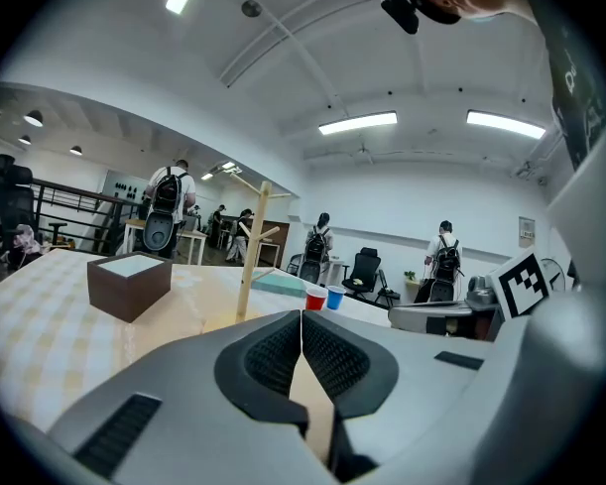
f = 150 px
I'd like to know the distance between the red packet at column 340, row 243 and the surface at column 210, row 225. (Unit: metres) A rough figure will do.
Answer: No red packet visible.
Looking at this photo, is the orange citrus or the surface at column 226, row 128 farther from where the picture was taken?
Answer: Not visible.
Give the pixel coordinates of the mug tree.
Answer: column 251, row 256
